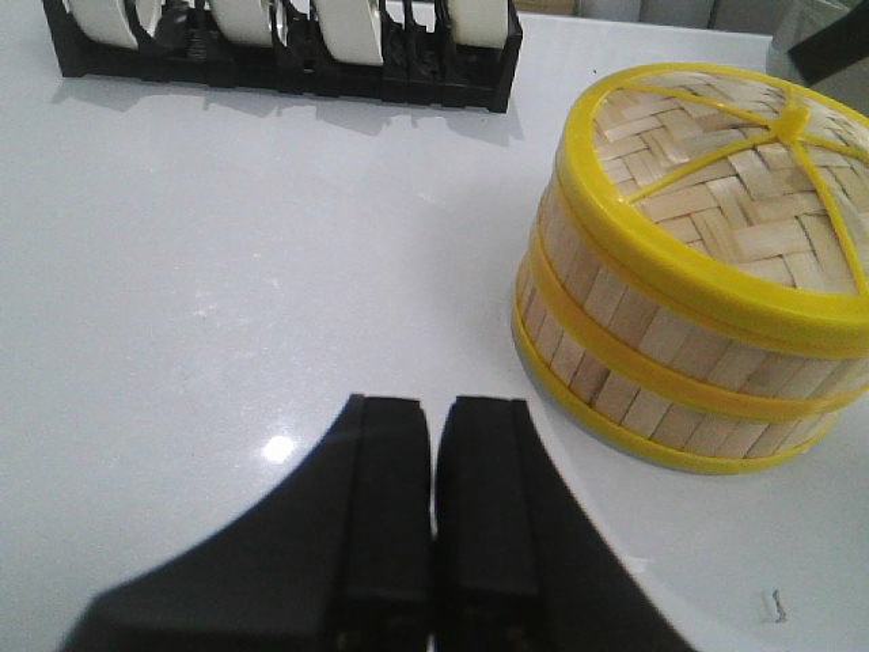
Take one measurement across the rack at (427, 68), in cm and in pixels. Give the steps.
Physical size ≈ 40.3 cm
Edges: (57, 56), (518, 56)
Size in pixels = 518 − 57 = 461 px
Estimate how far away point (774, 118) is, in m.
0.355
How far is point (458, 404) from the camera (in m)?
0.111
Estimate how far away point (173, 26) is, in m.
0.624
